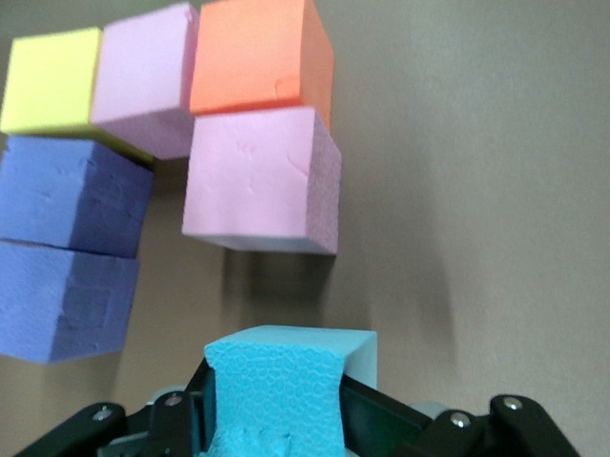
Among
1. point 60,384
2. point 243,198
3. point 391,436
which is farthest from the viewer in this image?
point 60,384

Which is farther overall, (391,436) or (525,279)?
(525,279)

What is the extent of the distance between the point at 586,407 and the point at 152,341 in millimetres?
236

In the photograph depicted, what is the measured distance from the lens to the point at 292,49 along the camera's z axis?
17.2 centimetres

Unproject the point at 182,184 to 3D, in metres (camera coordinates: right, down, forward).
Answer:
(-0.085, -0.031, 0.250)

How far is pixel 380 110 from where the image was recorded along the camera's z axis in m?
0.22

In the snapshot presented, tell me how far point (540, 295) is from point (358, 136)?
0.418 feet

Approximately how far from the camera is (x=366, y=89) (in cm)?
22.4

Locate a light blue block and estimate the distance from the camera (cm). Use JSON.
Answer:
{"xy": [282, 386], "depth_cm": 12.1}

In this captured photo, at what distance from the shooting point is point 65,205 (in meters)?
0.20

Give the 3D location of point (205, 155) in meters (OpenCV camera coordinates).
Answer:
(-0.048, -0.035, 0.175)

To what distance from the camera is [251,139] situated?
16.9cm

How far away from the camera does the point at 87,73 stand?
0.21 metres

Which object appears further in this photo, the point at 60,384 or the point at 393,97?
the point at 60,384

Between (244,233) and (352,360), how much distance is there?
0.07m

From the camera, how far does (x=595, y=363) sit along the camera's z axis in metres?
0.16

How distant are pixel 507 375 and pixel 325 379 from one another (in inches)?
4.23

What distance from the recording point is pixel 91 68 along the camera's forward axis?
0.679 feet
